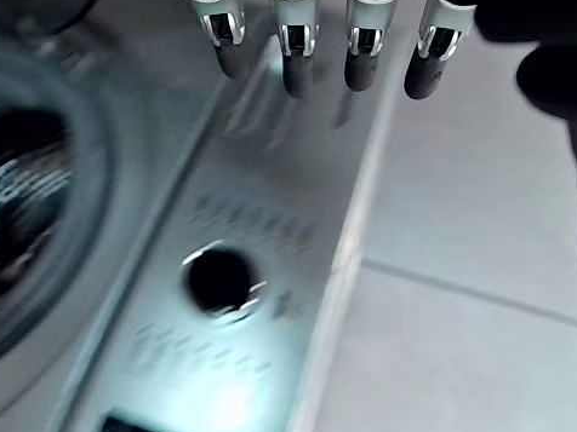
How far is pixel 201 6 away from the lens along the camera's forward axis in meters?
0.138

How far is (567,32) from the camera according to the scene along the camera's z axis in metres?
0.068

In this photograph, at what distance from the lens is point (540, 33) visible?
7.3 centimetres

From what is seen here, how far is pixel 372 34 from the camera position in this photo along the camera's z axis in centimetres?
16.6

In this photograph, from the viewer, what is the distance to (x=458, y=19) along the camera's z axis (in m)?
0.130
